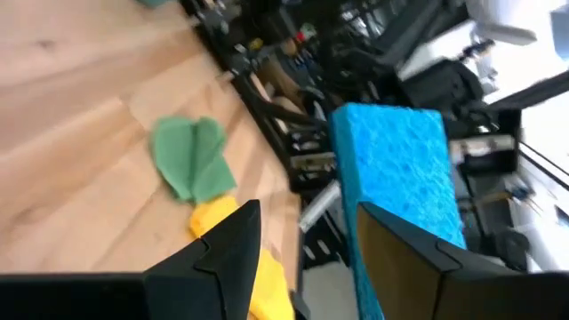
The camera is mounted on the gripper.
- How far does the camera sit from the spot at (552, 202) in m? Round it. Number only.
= 3.09
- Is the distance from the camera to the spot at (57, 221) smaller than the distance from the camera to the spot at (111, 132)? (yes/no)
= yes
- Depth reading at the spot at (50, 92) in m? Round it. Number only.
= 0.23
